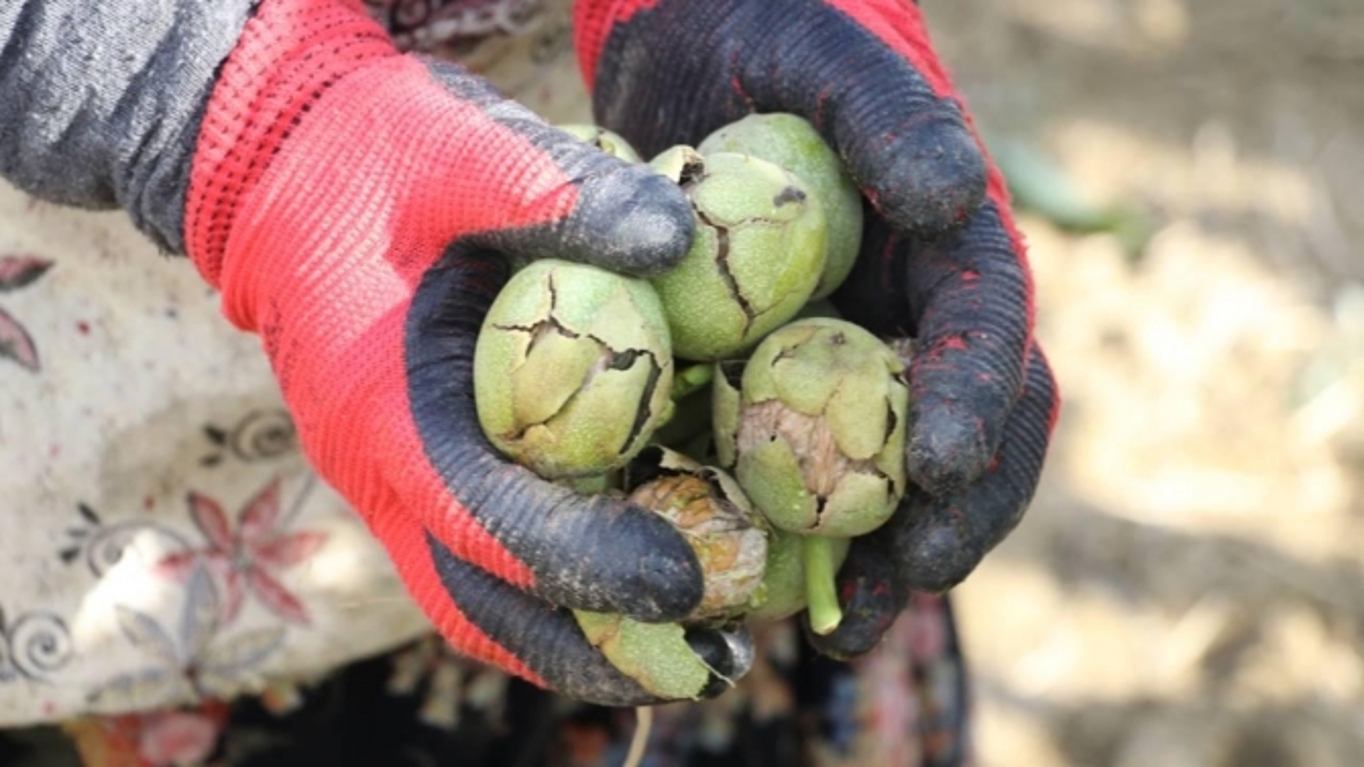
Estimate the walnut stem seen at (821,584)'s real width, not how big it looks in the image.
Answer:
0.7 centimeters
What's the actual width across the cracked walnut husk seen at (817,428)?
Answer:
4.2 centimeters
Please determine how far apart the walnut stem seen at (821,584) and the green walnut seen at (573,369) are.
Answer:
8.3 centimeters
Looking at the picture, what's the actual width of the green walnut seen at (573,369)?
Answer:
4.2 centimeters
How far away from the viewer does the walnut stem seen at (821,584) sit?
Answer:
57.0 centimeters
